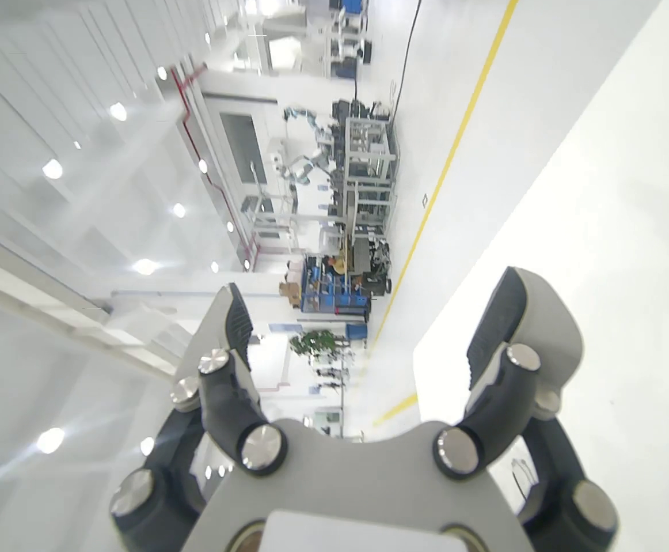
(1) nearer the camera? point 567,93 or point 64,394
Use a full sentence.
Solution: Of point 567,93 and point 64,394, the shallower in depth is point 567,93.
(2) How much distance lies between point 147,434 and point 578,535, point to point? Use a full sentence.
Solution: A string stretched from point 147,434 to point 578,535 would measure 7.00 metres.
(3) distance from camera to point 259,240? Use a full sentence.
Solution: The distance between the lens and point 259,240 is 6.85 metres.
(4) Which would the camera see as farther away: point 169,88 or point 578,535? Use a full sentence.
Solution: Comparing point 578,535 and point 169,88, the more distant object is point 169,88.
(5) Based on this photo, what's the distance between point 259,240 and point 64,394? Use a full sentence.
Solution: Point 64,394 lies at a distance from point 259,240 of about 4.19 metres.
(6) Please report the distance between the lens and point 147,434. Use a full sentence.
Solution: The photo places point 147,434 at a depth of 5.37 metres.
